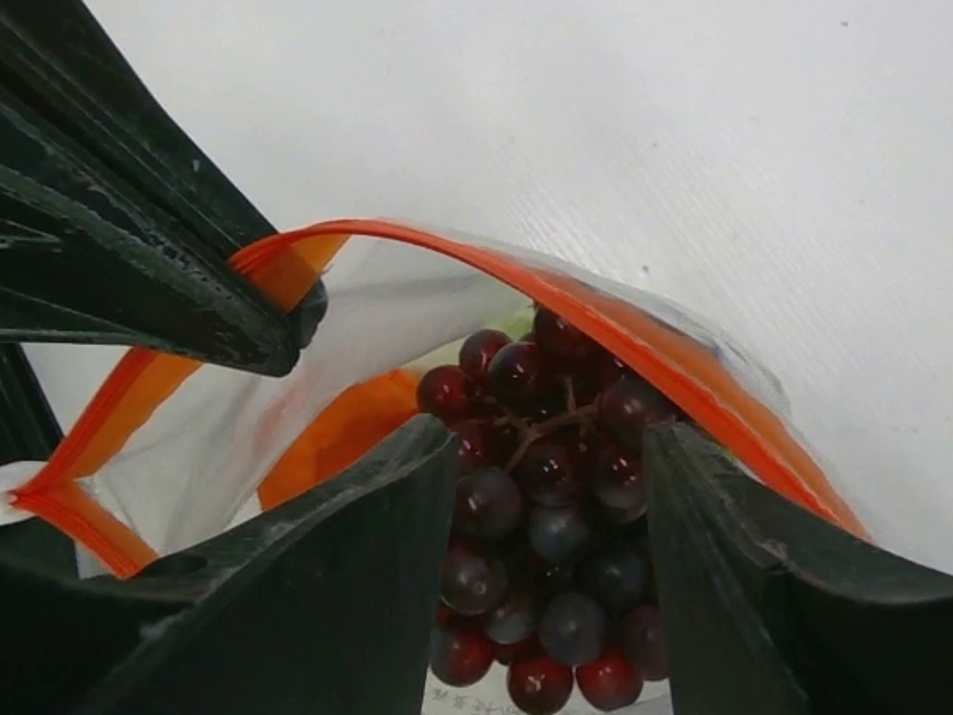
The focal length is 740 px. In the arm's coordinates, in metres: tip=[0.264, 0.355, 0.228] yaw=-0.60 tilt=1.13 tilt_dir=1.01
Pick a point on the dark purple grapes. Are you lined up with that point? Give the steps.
Dark purple grapes: pixel (542, 513)
Where the gripper would land, going straight down: (593, 490)
Error right in the image ~ -0.009 m
Error up in the image ~ -0.015 m
Image right, in the arm's axes = (cos(yaw), sin(yaw)) = (cos(-0.60), sin(-0.60)) = (0.825, -0.565)
Image up, in the arm's axes = (-sin(yaw), cos(yaw)) = (0.565, 0.825)
Move = error right * image right + error up * image up = -0.009 * (0.825, -0.565) + (-0.015) * (0.565, 0.825) = (-0.016, -0.007) m
New position = tip + move = (0.264, 0.355) + (-0.016, -0.007) = (0.248, 0.348) m
Distance to move = sqrt((-0.016)**2 + (-0.007)**2) = 0.017 m
Lined up (within 0.02 m)? 0.017 < 0.02, so yes
